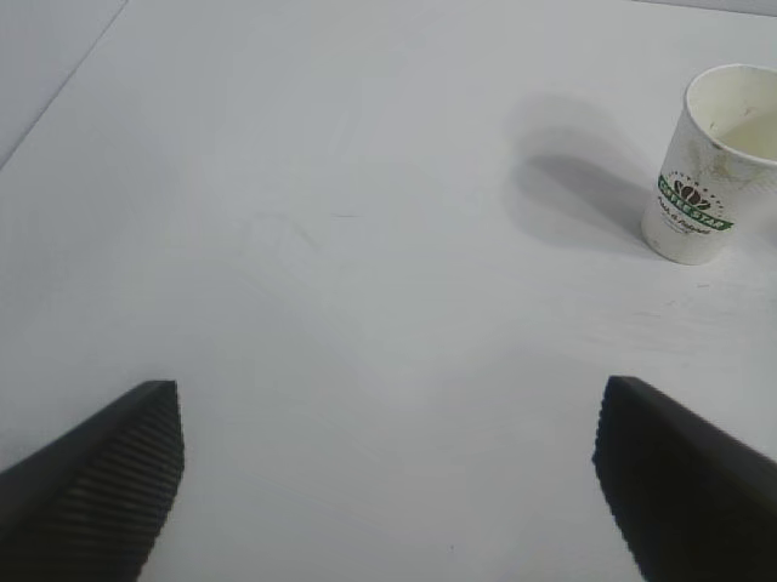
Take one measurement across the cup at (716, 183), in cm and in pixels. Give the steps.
Real span ≈ 13.4 cm
Edge pixels: (689, 263), (756, 67)
Span in the image = √((756 - 689)² + (263 - 67)²) = 207 px
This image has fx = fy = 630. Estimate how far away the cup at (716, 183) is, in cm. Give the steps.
Distance = focal length · real span / span in the image = 630 · 13.4 / 207 = 40.8 cm
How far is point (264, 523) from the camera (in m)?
0.352
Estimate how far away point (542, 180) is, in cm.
50.1
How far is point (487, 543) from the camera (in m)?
0.346
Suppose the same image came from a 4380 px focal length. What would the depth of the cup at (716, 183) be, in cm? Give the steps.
Distance = focal length · real span / span in the image = 4380 · 13.4 / 207 = 283.5 cm
